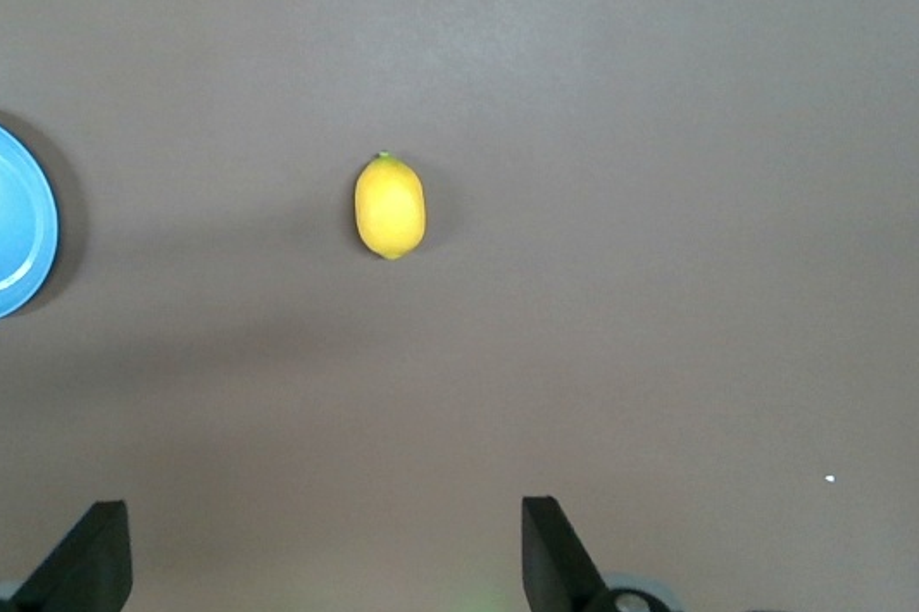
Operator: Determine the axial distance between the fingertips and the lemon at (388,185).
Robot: ~41.3 centimeters.
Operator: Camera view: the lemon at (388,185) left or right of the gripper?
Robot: Right.
